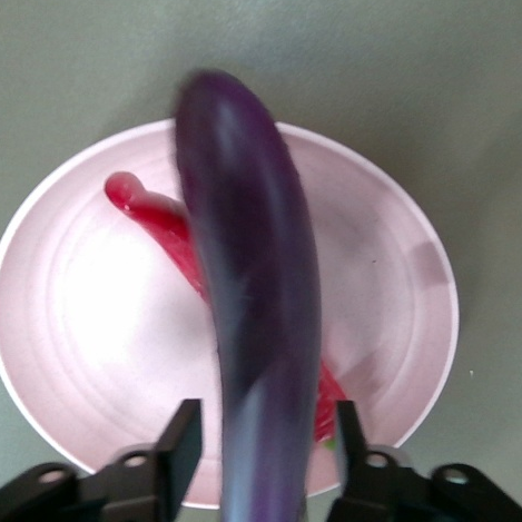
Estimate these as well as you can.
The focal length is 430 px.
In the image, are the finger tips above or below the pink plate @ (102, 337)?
below
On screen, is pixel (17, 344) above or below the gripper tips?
above
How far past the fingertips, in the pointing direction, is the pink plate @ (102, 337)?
~42 mm
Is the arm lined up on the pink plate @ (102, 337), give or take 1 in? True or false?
false
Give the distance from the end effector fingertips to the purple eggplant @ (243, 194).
~91 mm
